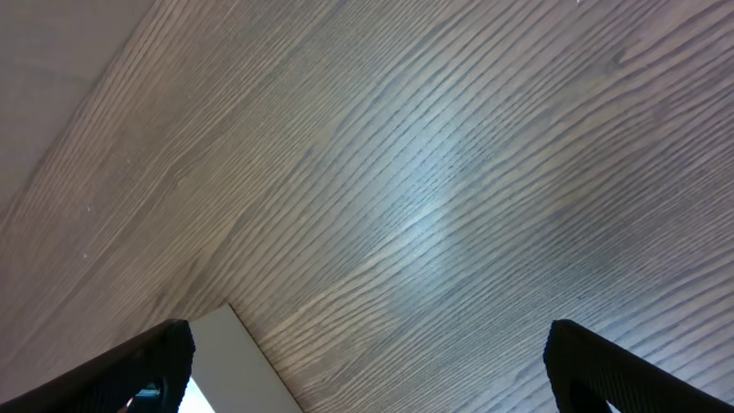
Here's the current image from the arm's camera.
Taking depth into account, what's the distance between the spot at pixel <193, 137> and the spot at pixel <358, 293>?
10.0 inches
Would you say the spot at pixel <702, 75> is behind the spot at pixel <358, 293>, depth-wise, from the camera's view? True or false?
false
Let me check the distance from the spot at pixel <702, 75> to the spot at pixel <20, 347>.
34.0 inches
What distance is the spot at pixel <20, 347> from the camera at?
21.5 inches
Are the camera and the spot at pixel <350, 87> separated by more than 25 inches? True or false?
false
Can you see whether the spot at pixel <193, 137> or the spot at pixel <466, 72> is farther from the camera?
the spot at pixel <193, 137>
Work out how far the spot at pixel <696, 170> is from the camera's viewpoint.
11.0 inches
